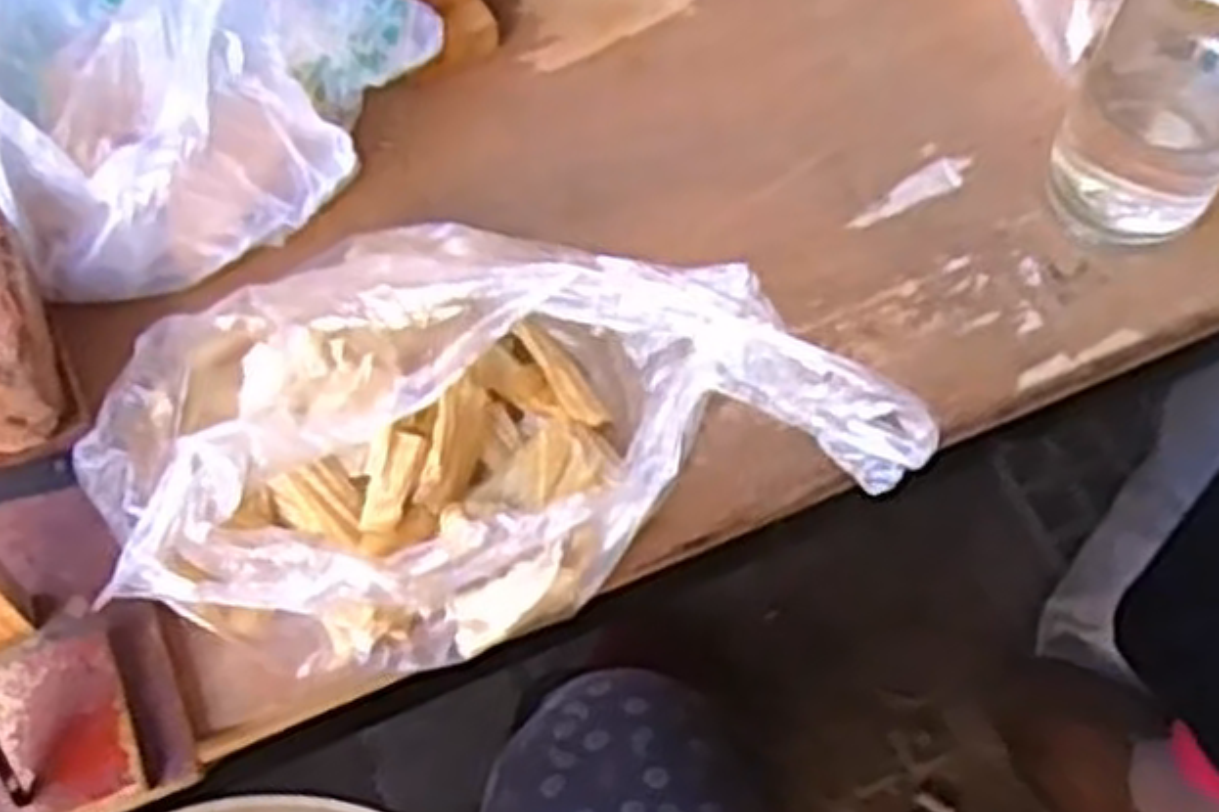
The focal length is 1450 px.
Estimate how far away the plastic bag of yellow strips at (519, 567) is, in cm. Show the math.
Edges: (102, 600), (788, 327)
Physical size ~ 27.3 cm
Size in pixels = sqrt((788 - 102)**2 + (600 - 327)**2) = 738 px
Distance = focal length * physical size / size in pixels = 1450 * 27.3 / 738 = 53.6 cm
